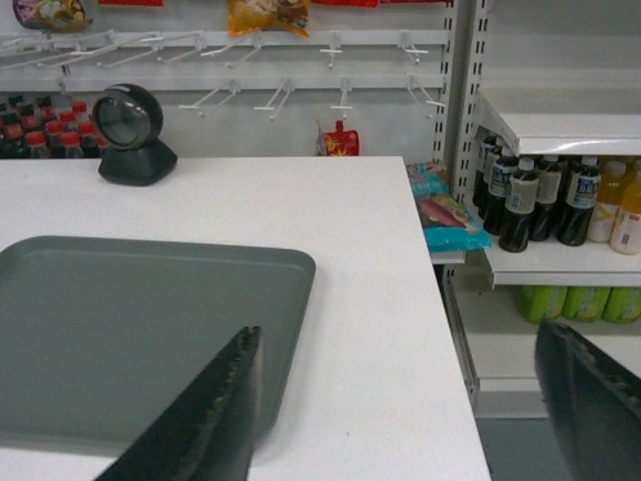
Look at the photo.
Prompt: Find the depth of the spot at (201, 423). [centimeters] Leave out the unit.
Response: 7.4

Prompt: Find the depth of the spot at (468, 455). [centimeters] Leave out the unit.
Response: 36.4

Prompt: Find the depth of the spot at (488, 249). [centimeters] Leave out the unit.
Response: 109.6

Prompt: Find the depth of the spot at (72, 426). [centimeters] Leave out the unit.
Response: 39.5

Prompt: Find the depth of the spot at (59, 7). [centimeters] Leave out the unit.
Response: 104.5

